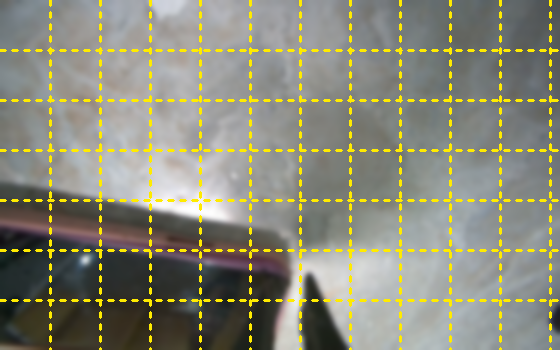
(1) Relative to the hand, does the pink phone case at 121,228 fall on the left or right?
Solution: Left.
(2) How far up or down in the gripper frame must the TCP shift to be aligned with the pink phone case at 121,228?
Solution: 2.5 cm up.
